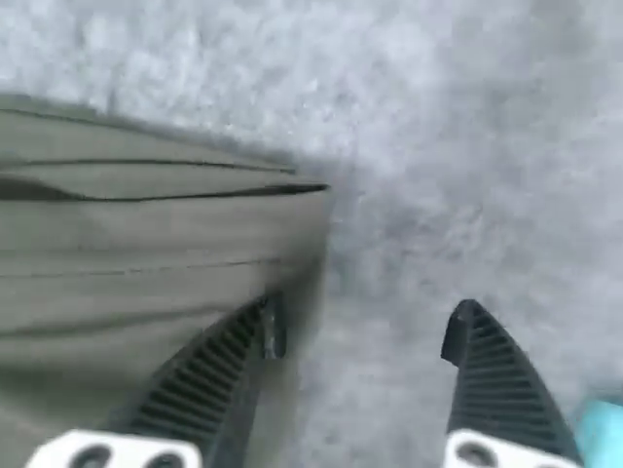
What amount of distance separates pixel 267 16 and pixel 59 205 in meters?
0.078

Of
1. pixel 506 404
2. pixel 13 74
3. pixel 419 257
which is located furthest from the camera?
pixel 419 257

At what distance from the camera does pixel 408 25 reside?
0.127m

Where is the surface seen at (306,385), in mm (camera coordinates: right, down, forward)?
(-5, 52, 152)

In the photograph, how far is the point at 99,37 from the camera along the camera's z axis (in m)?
0.117

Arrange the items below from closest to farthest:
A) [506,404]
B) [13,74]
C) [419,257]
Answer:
1. [506,404]
2. [13,74]
3. [419,257]

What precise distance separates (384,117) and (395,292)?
0.058 metres

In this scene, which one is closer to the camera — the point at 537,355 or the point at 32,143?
the point at 32,143

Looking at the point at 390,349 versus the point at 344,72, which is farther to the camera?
the point at 390,349

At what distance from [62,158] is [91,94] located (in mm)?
20

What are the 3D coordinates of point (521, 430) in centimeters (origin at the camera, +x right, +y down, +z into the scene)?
(3.7, 3.6, 8.1)

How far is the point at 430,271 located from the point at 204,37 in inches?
3.92

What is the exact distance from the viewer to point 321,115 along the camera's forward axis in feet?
0.426

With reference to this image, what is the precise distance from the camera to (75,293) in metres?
0.126

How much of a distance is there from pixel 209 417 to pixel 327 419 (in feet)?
0.269

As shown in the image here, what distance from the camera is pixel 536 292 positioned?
0.156 m

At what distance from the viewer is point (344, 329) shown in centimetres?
14.9

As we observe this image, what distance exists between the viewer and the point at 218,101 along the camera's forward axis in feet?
0.411

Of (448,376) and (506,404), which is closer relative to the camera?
(506,404)

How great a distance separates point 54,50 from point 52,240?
0.167 ft

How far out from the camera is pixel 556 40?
134mm

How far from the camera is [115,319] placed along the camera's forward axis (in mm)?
130

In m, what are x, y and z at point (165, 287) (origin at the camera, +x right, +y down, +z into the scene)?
(-0.046, 0.016, 0.130)
